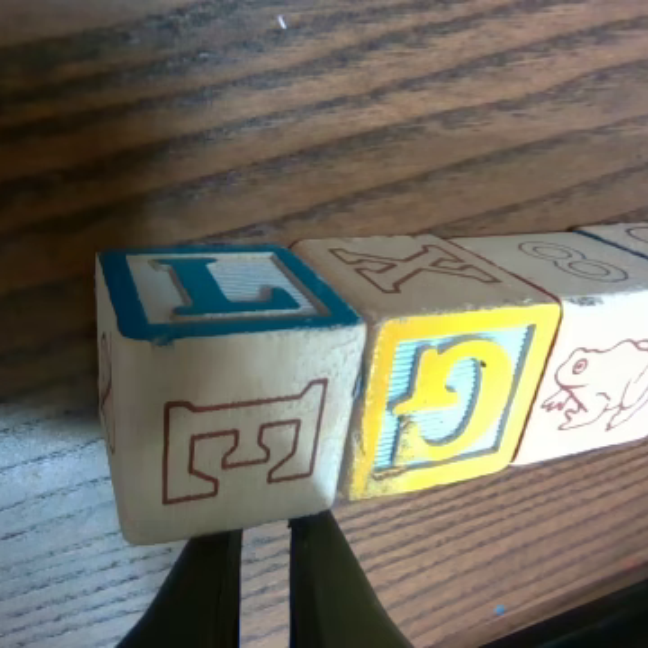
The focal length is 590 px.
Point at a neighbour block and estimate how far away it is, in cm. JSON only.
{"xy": [229, 333], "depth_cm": 6.5}
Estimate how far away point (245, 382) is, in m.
0.068
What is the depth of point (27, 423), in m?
0.095
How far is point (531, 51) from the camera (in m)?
0.095
